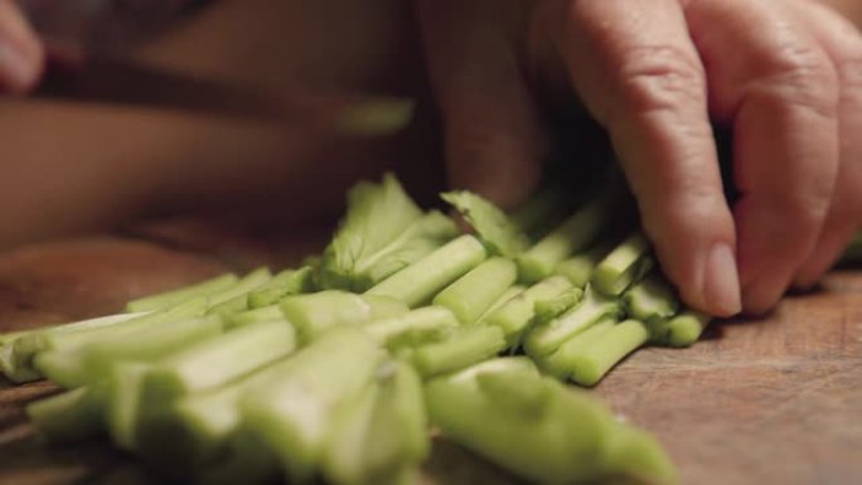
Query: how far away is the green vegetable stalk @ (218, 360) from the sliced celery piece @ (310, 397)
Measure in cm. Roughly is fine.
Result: 2 cm
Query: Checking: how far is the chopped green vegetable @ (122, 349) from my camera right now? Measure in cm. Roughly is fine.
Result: 26 cm
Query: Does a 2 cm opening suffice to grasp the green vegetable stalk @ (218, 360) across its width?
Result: yep
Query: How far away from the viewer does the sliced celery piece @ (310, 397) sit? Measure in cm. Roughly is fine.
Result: 24 cm
